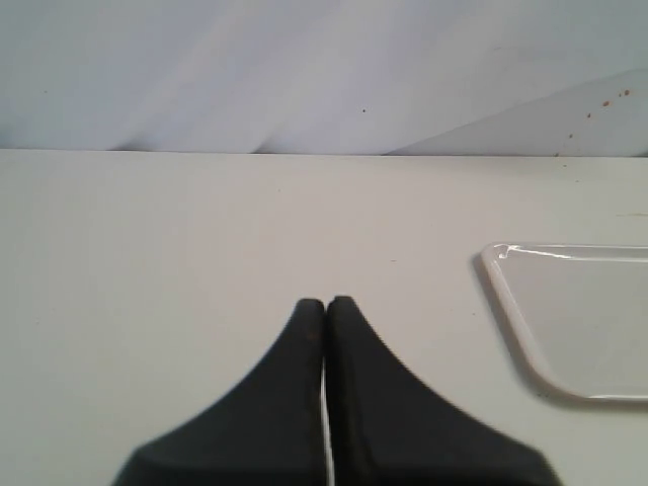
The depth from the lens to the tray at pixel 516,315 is 44 cm.
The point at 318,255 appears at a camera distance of 51 cm.
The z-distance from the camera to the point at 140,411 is 35 cm.
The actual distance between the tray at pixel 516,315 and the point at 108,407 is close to 33 cm.
